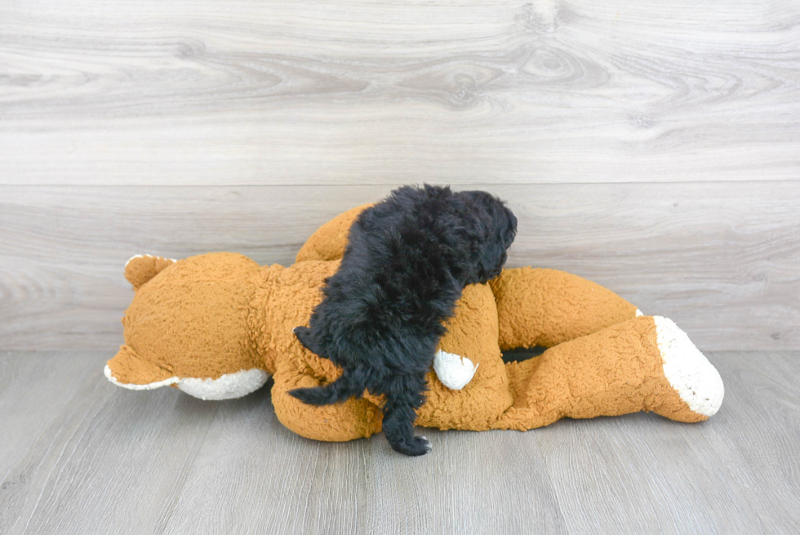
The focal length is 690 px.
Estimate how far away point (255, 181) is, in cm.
94.2
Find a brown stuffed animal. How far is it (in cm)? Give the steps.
Location: (468, 372)
Opposite edges: (125, 323), (717, 377)
Apparent size = √((717 - 125)² + (377 - 323)²) = 594 px
Actual size ≈ 71.3 cm
Depth = focal length · actual size / apparent size = 690 · 71.3 / 594 = 82.8 cm
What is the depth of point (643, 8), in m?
0.878
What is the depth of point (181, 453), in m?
0.815
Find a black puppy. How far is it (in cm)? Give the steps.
Location: (402, 297)
Opposite edges: (343, 400), (460, 192)
Apparent size = √((460 - 343)² + (400 - 192)²) = 239 px
Actual size ≈ 24.8 cm
Depth = focal length · actual size / apparent size = 690 · 24.8 / 239 = 71.6 cm
